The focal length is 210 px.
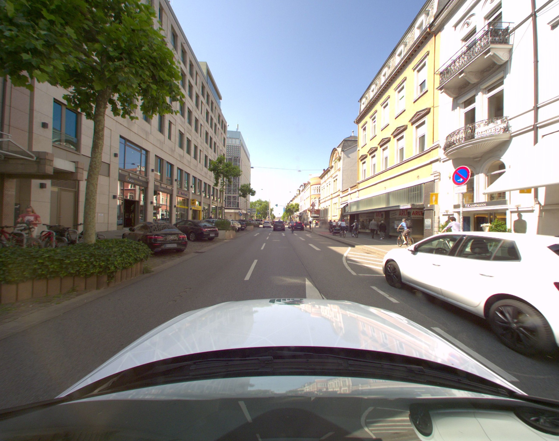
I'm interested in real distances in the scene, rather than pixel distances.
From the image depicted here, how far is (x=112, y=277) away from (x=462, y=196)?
647 inches

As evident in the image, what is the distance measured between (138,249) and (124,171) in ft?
52.1

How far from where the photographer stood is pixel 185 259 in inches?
337

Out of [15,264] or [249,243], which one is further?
[249,243]

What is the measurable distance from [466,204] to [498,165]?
2276mm

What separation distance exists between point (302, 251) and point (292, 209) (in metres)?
58.9

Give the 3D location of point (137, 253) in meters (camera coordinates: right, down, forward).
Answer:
(-4.01, 0.92, 5.73)

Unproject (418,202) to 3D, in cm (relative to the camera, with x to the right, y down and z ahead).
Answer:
(983, -118, 1526)

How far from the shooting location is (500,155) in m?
9.78

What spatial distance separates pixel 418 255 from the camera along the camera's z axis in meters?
4.34

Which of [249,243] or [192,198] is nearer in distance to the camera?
[249,243]

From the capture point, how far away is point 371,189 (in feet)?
77.1

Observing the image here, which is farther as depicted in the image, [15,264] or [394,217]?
[394,217]

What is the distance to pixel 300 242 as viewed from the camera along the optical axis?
15.0m

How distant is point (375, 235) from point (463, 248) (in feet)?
67.0

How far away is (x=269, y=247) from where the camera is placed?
12.0m

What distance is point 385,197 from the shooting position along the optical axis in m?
19.8

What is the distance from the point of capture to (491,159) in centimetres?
1022

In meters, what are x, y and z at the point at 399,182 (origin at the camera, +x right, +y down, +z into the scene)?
(9.98, -3.11, 17.98)

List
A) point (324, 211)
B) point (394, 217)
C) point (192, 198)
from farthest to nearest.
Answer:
point (324, 211)
point (192, 198)
point (394, 217)

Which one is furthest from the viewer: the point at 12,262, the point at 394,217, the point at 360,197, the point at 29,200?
the point at 360,197

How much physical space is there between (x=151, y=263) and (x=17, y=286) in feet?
12.3

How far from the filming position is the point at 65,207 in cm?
1302
